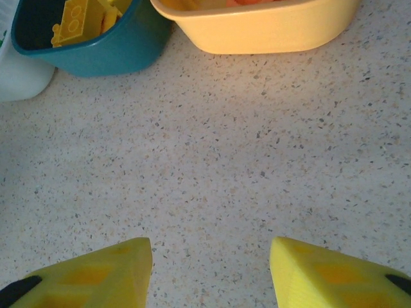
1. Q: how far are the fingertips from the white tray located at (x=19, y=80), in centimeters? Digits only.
31.4
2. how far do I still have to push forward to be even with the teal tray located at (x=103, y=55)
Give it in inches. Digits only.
6.8
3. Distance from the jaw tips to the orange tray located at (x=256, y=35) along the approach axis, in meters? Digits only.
0.136
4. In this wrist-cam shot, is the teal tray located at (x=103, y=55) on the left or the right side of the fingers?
left
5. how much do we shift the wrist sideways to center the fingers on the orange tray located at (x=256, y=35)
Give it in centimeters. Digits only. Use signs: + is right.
3.5
